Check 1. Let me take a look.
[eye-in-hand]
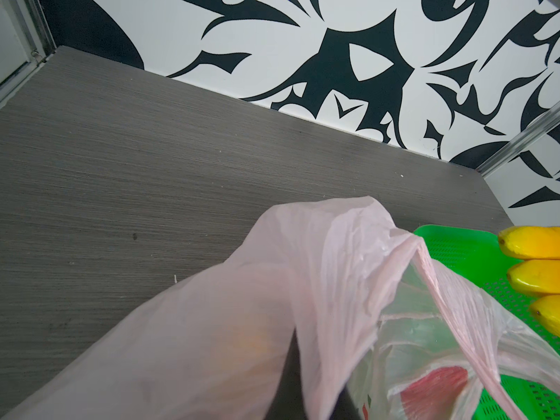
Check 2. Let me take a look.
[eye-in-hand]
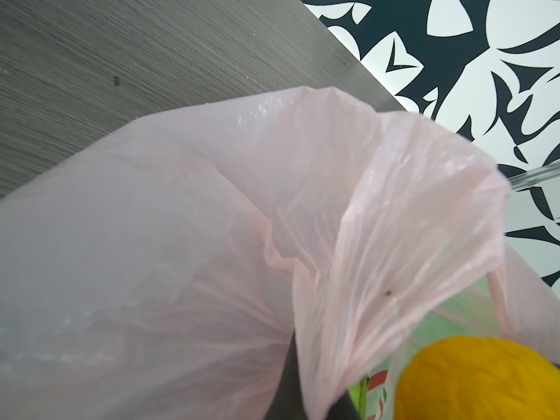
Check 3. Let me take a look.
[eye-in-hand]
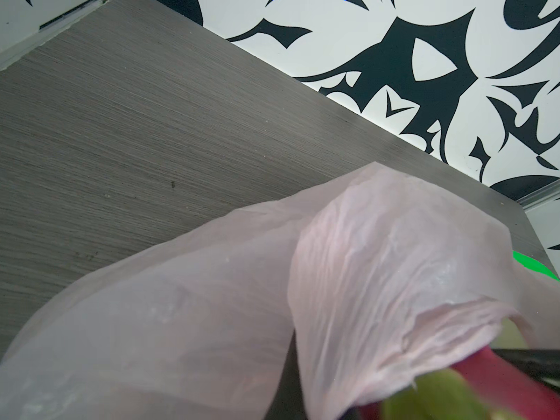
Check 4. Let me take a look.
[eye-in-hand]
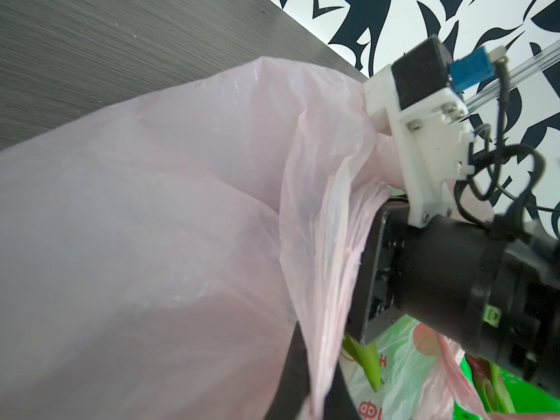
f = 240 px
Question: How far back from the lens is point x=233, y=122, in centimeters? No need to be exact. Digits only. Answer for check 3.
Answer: 37

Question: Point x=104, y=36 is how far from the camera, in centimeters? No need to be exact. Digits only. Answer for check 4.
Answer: 22

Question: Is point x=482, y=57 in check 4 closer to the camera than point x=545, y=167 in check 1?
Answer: yes

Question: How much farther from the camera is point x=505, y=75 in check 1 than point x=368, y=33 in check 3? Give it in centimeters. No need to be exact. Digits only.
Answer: 8

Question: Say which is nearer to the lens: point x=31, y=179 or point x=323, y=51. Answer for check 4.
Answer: point x=31, y=179

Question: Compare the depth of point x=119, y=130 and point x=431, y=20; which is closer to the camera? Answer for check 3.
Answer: point x=119, y=130

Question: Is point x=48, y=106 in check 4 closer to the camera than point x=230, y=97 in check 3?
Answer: yes

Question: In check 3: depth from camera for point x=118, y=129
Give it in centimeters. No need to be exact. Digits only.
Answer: 30

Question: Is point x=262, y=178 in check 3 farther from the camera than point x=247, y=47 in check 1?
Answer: no

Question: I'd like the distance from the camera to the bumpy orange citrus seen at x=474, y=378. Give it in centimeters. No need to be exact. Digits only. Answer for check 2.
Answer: 7

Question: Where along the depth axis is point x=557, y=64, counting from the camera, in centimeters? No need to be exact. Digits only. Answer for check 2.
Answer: 41

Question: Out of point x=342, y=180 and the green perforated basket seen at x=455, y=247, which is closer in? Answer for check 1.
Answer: green perforated basket seen at x=455, y=247

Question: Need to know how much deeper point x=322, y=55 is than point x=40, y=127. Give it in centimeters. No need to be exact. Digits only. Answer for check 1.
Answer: 13

